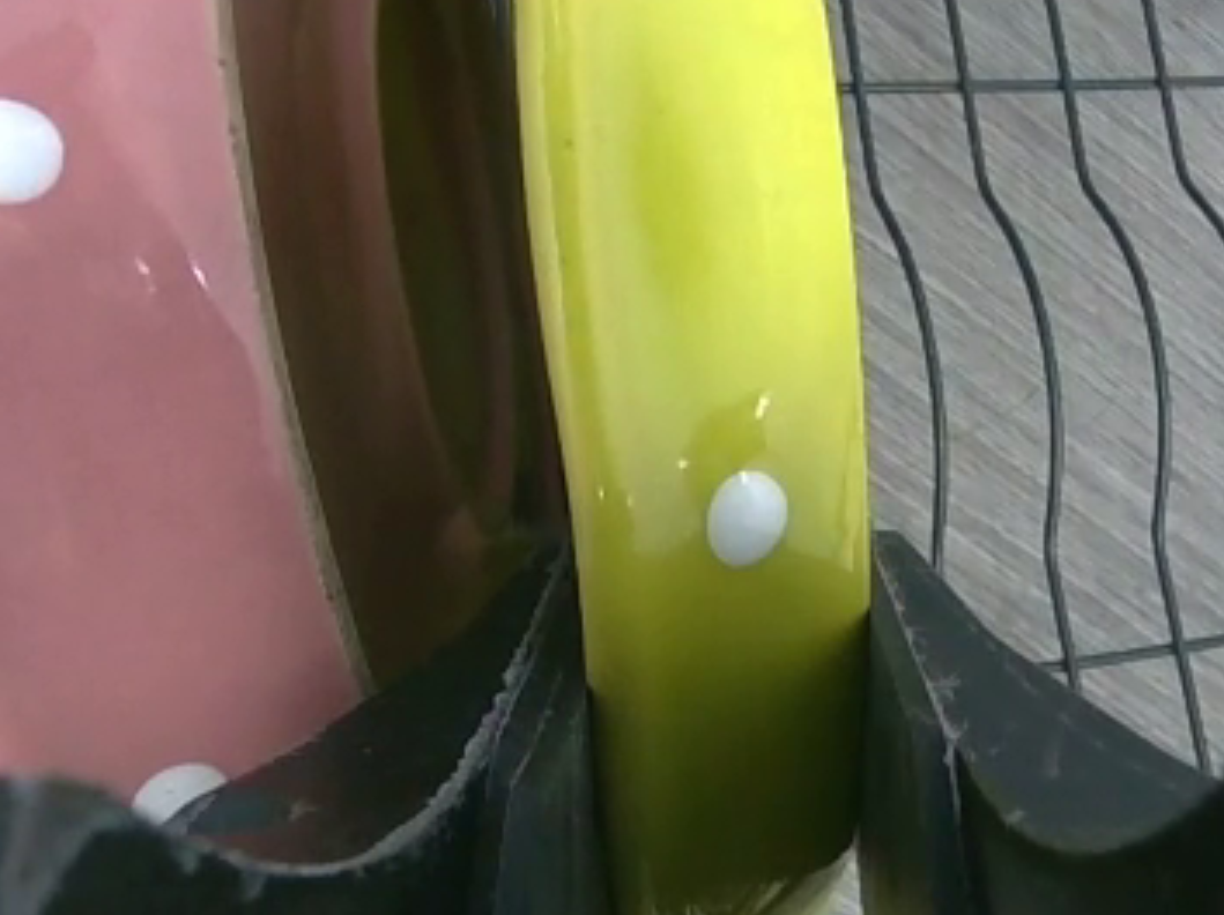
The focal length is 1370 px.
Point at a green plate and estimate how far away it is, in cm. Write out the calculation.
Position in the image: (674, 254)
Opposite edges: (539, 299), (853, 269)
Size in pixels = √((853 - 539)² + (299 - 269)²) = 315 px
Real size ≈ 2.6 cm
Depth = focal length × real size / size in pixels = 1370 × 2.6 / 315 = 11.3 cm
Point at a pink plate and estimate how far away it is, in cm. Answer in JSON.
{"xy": [32, 254], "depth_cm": 9.5}
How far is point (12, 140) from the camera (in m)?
0.094
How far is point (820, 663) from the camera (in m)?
0.114
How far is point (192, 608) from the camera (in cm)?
10.1
